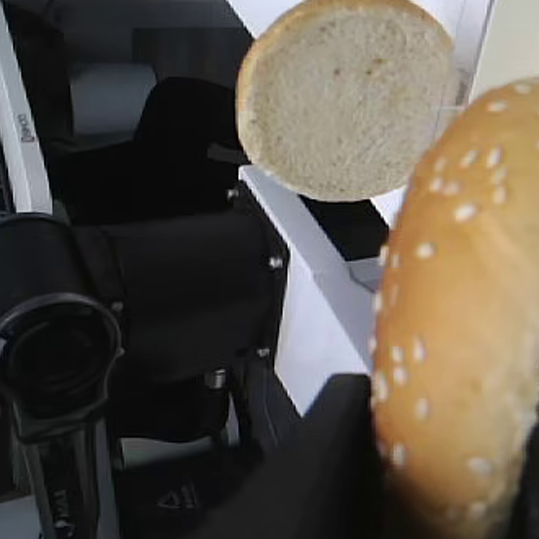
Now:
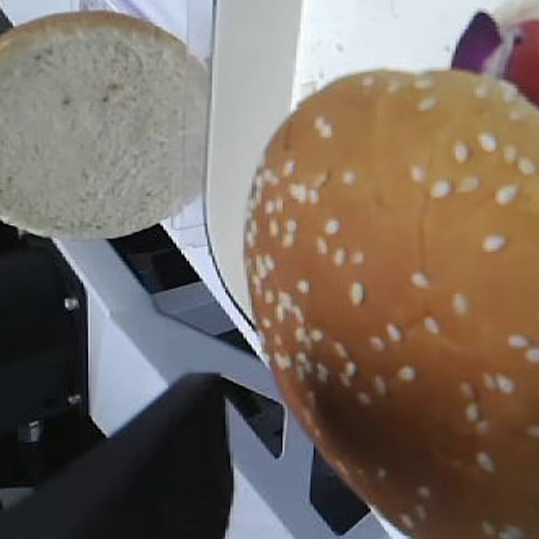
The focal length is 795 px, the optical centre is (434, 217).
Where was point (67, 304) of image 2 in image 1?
[272, 262]
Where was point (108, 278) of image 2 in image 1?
[312, 243]
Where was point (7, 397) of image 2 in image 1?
[209, 342]
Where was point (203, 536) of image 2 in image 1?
on the gripper
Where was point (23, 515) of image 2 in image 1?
on the gripper
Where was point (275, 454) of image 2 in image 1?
hidden
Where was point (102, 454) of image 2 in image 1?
on the gripper
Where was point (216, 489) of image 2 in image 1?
on the gripper
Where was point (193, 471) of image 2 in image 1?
on the gripper
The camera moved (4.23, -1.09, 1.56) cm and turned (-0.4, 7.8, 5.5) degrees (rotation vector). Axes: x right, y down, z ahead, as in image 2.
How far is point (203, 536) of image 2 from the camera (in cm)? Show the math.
Same point in image 1: it moves with the camera, so can't triangulate
Depth ≈ 10.7 cm
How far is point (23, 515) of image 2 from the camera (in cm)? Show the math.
Same point in image 1: it moves with the camera, so can't triangulate
Depth ≈ 8.0 cm
